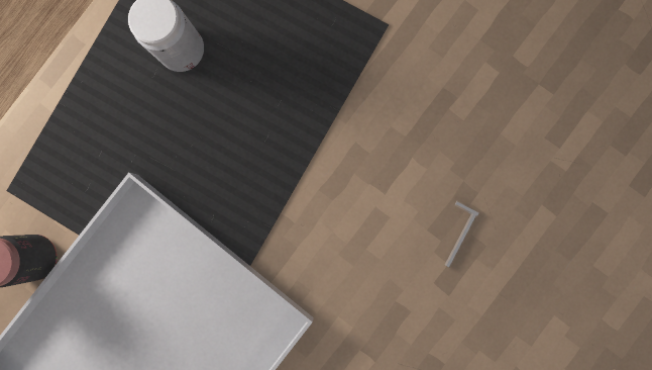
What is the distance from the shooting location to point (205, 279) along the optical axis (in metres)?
0.697

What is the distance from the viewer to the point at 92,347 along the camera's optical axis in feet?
2.278

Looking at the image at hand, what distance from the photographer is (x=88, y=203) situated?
0.709 m

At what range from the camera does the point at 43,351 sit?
0.695 meters

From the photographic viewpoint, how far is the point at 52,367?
27.31 inches

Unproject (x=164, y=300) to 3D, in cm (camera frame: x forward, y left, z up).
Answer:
(69.6, 20.7, -14.8)

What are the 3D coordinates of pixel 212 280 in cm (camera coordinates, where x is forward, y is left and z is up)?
(69.7, 14.5, -12.1)

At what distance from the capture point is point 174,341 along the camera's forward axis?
693mm

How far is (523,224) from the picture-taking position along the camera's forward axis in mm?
699

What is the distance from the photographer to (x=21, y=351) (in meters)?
0.696

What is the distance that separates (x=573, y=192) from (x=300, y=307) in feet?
1.208

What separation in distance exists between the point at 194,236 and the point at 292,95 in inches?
8.68

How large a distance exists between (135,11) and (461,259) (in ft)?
1.590
